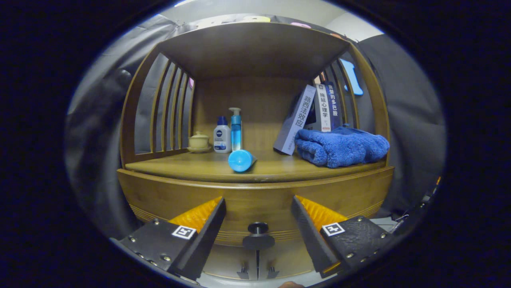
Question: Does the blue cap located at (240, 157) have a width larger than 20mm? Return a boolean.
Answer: true

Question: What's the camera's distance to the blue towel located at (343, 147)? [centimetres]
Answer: 16.9cm

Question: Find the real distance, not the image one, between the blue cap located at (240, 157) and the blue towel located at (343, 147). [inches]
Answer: 6.1in

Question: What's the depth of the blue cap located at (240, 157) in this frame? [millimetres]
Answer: 174mm

